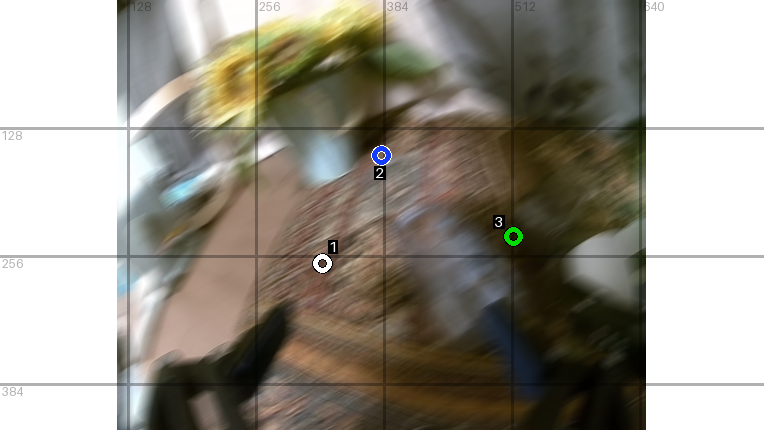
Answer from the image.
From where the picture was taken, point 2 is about 39 cm away.
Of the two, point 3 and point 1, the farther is point 1.
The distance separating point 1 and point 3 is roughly 20 cm.
